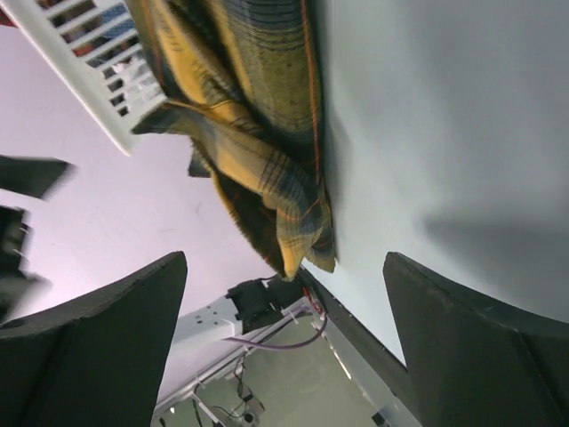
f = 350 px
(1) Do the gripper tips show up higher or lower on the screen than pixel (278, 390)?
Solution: Higher
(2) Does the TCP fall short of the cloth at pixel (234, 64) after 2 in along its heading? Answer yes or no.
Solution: Yes
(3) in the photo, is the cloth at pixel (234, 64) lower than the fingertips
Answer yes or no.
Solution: No
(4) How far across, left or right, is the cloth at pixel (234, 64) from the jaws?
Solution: 2.4 cm to the left
